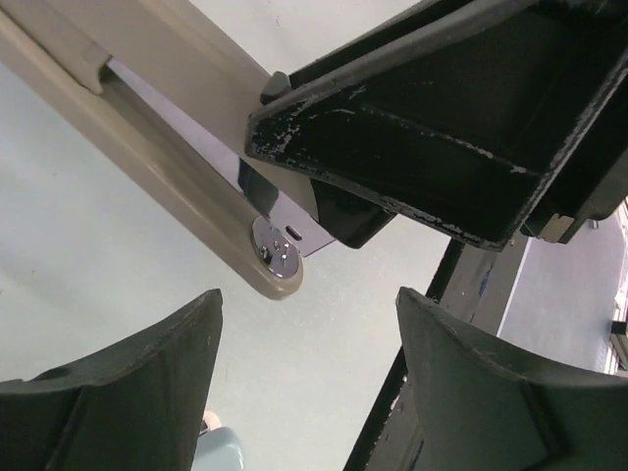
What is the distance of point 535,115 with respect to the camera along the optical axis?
98 mm

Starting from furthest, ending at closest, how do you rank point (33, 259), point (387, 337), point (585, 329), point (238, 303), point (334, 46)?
point (585, 329), point (387, 337), point (334, 46), point (238, 303), point (33, 259)

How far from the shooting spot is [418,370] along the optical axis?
10.6 centimetres

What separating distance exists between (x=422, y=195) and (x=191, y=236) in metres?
0.177

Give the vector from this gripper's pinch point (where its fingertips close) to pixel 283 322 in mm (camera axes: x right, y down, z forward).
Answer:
(-24, 46, 140)

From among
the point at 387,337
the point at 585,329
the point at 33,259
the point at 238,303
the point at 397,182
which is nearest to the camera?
the point at 397,182

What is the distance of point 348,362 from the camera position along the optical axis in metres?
0.330

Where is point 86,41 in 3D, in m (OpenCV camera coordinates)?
(-0.069, -0.059, 0.114)

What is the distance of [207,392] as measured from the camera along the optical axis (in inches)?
4.04

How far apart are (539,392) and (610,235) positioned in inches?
38.02

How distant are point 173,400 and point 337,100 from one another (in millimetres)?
83

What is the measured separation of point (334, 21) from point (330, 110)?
276 mm

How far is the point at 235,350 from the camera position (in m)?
0.264

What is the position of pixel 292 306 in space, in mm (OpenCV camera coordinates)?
(-19, 52, 296)

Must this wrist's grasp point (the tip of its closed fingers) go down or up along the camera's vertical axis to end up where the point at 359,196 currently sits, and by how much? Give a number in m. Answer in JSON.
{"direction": "up", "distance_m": 0.032}

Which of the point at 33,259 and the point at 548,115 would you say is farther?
the point at 33,259

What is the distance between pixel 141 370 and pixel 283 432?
250 millimetres

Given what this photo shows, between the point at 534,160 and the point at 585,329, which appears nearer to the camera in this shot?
the point at 534,160

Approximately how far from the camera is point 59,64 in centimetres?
11.8

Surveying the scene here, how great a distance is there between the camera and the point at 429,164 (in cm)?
10.8

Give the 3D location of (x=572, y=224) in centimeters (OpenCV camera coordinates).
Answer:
(7.4, -0.4, 11.0)

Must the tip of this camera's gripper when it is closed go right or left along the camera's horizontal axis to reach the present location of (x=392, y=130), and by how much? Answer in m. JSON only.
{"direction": "right", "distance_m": 0.022}

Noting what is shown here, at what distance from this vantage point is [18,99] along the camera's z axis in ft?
0.638

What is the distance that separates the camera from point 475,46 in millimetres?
91

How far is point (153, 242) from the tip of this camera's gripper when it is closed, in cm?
13.1
